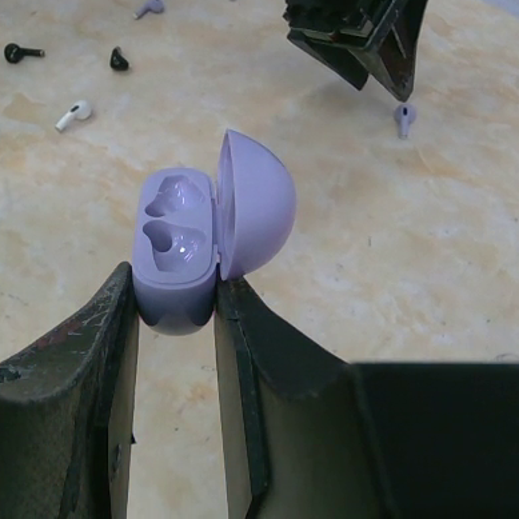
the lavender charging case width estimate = 1.8 in
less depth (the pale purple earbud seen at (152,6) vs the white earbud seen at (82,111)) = the white earbud
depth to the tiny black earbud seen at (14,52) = 17.4 in
